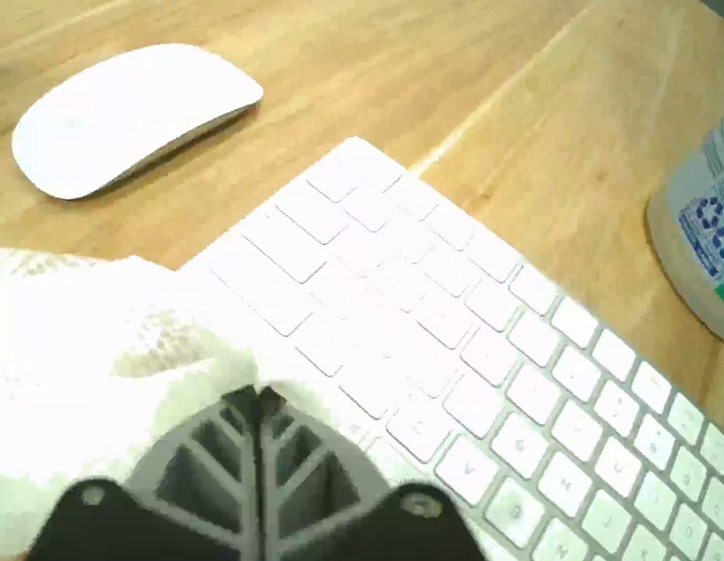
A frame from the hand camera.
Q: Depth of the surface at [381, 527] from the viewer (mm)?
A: Around 66 millimetres.
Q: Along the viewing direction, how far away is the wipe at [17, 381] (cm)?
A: Its depth is about 11.5 centimetres.
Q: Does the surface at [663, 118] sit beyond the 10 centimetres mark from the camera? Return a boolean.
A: true
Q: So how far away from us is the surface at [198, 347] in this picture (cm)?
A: I'd estimate 13.5 centimetres.
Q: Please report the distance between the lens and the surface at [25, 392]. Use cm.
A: Close to 11.4 centimetres.
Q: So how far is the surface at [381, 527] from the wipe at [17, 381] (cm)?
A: That's roughly 11.2 centimetres.
